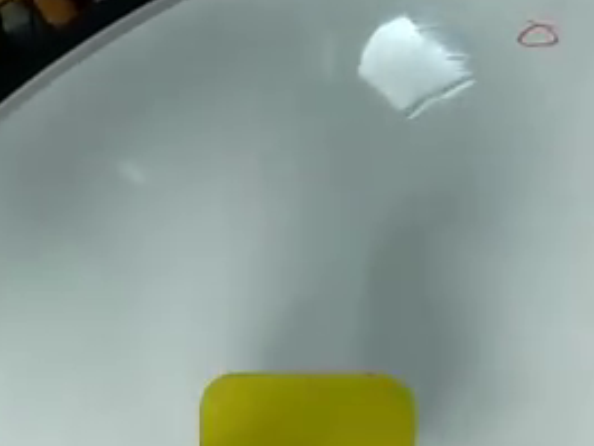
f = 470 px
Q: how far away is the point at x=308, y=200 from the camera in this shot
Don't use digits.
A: Twenty centimetres
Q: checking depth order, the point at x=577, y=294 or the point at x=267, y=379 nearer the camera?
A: The point at x=267, y=379
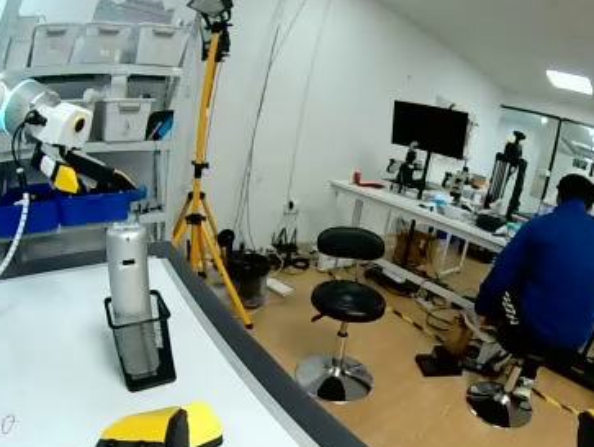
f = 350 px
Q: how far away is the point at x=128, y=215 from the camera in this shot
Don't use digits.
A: One hundred eighty-two centimetres
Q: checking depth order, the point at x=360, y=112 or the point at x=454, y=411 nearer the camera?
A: The point at x=454, y=411
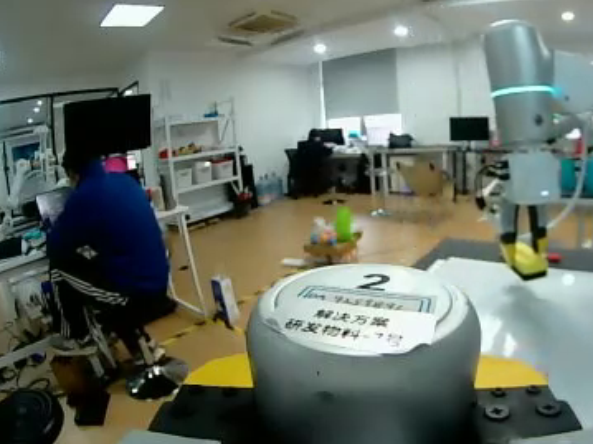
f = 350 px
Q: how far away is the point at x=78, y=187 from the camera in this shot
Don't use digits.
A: One hundred twenty-nine centimetres
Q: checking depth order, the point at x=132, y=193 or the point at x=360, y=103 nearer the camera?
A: The point at x=132, y=193
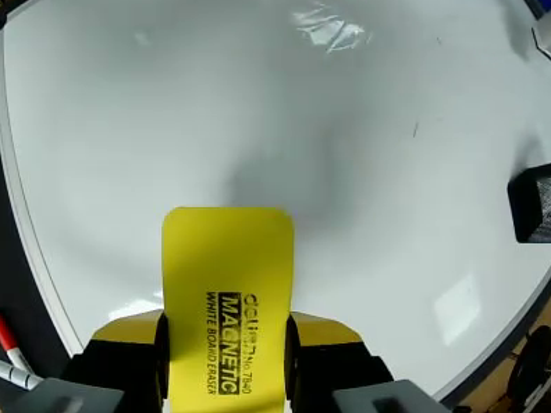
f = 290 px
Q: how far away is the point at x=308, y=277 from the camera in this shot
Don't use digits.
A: Twenty-one centimetres
